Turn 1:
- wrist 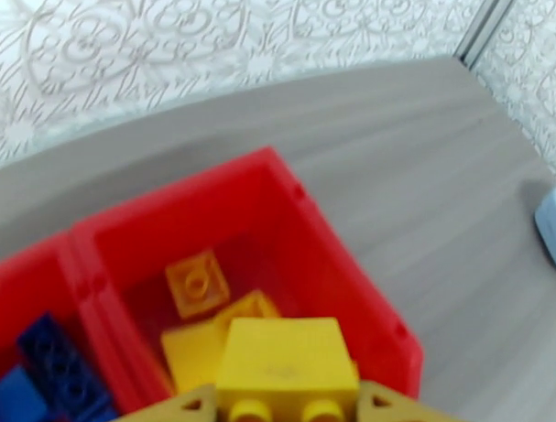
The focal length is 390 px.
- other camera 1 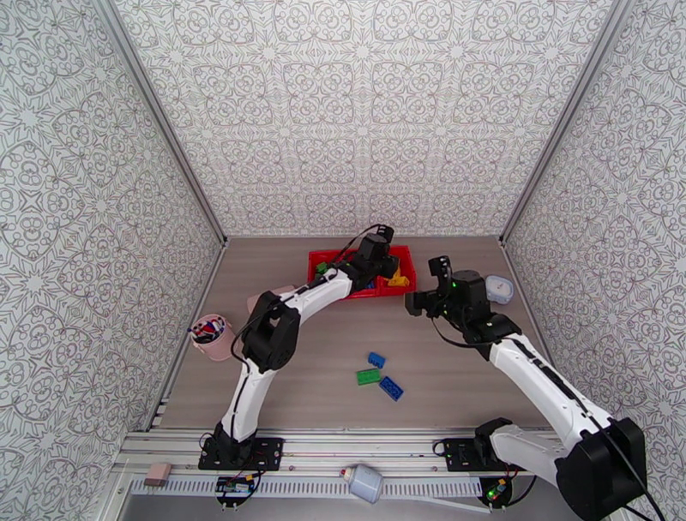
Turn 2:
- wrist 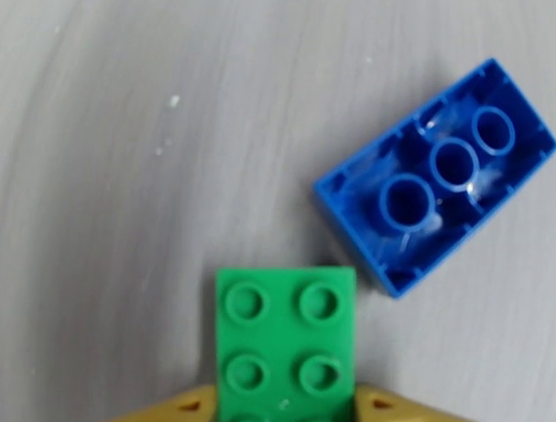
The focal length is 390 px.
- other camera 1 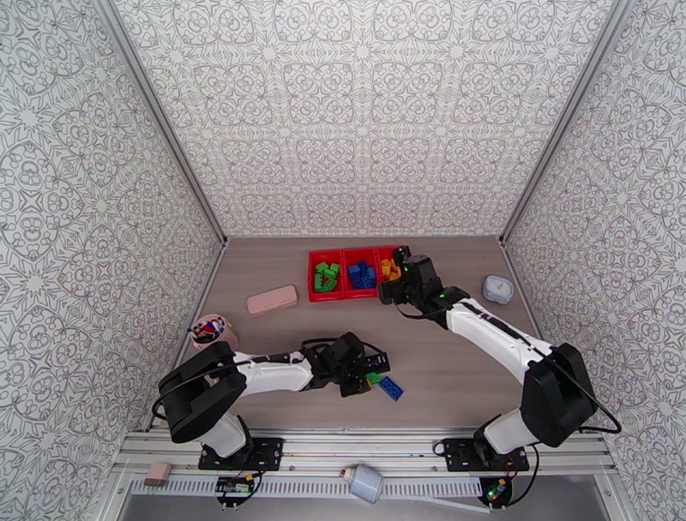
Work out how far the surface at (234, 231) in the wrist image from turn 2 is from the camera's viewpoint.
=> around 4.1in
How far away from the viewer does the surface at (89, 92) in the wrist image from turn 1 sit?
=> around 11.4in
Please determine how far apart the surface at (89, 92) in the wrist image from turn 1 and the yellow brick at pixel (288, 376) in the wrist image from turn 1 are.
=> around 11.8in
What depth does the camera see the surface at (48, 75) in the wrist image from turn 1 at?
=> around 9.8in
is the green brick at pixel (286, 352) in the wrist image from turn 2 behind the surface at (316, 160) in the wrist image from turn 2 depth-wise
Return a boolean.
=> false
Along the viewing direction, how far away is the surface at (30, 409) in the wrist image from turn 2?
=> around 4.0in
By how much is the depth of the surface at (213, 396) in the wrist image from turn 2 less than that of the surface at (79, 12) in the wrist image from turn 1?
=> 5.6in
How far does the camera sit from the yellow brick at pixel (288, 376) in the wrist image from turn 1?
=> around 3.1in
